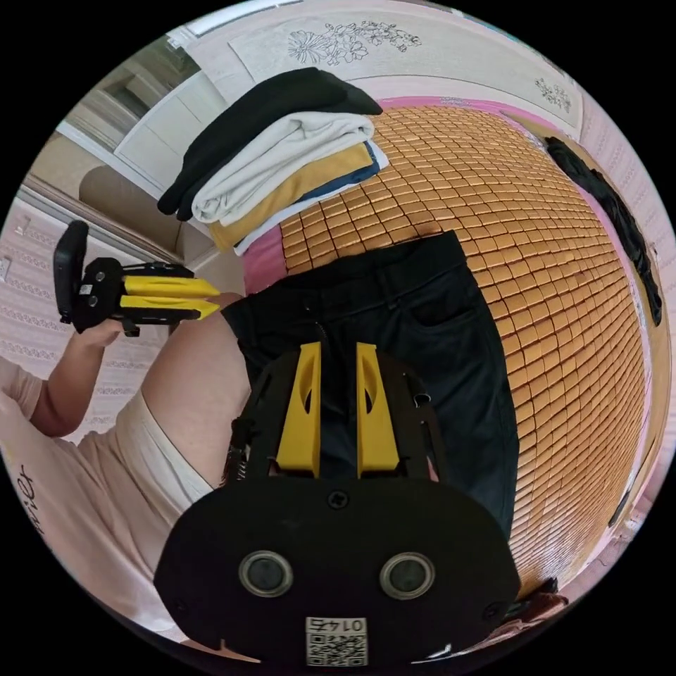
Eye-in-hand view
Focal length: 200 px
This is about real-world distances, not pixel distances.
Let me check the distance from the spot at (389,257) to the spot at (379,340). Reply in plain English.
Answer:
It's about 4.4 inches.
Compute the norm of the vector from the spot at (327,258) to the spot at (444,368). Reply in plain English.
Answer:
Close to 8.4 inches.
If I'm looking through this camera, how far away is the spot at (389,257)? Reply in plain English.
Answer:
The depth is 9.4 inches.
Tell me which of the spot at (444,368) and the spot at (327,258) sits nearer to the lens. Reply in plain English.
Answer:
Pretty sure it's the spot at (444,368).
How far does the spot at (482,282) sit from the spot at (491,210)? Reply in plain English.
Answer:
Around 6.1 inches, point to point.
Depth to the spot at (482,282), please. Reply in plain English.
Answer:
The depth is 8.6 inches.
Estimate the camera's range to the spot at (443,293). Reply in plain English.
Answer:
Maybe 8.4 inches.
